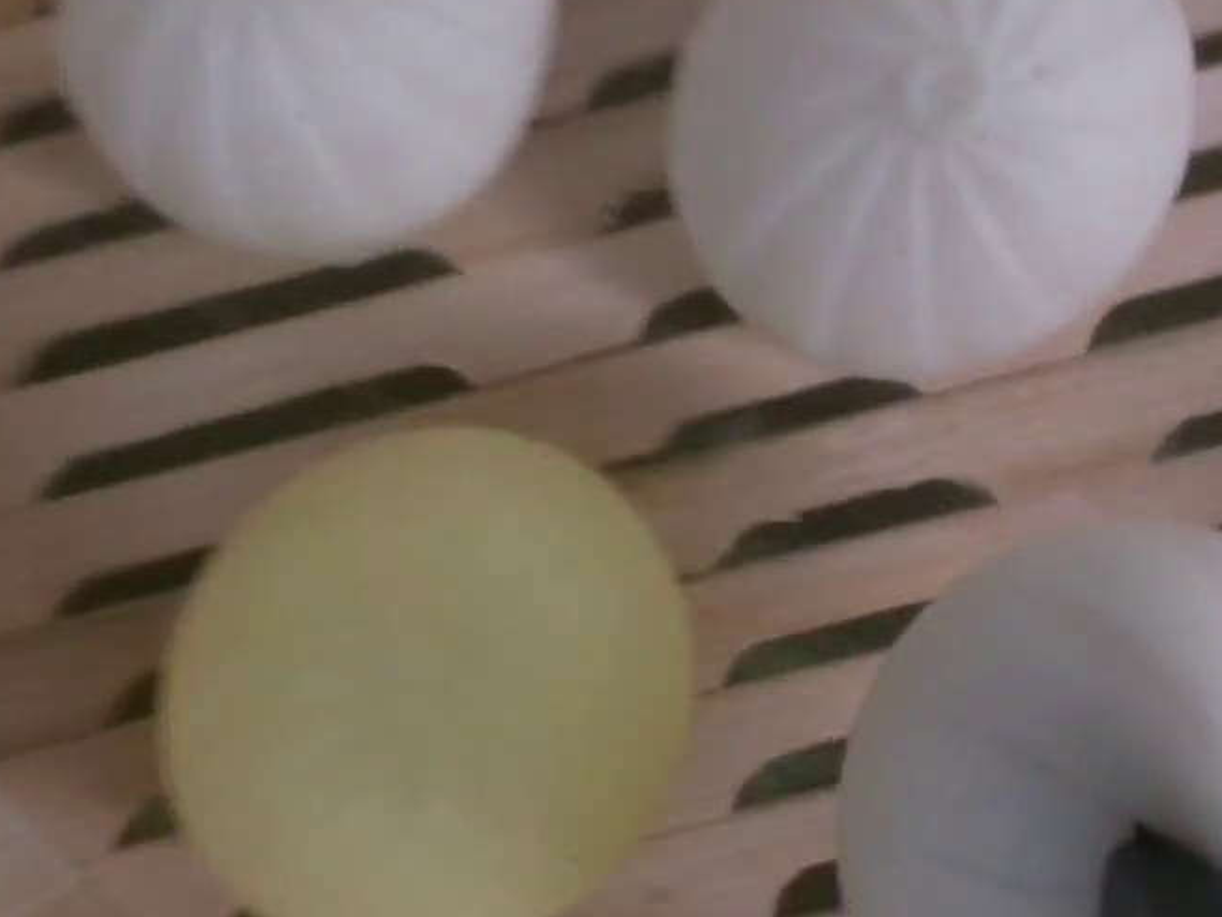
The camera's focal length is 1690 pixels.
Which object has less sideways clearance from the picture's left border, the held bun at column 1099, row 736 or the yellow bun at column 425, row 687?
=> The yellow bun.
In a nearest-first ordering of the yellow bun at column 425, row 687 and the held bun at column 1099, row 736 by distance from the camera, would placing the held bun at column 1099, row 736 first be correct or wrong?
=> Correct.
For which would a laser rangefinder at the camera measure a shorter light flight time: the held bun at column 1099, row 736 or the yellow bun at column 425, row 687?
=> The held bun.
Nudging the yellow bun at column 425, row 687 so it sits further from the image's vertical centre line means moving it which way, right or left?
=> Left.
